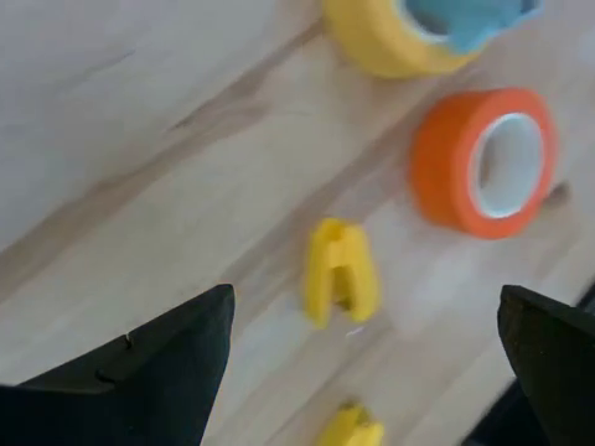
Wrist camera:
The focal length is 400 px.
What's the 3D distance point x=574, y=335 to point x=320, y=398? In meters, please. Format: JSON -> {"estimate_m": 0.120}
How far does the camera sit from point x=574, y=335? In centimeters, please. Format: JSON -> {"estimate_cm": 7.2}
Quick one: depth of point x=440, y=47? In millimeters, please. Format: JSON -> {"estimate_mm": 124}
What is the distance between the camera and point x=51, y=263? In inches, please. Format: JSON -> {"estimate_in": 4.6}
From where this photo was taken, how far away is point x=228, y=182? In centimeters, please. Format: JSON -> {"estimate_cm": 13.3}
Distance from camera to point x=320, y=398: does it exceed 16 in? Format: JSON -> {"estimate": false}
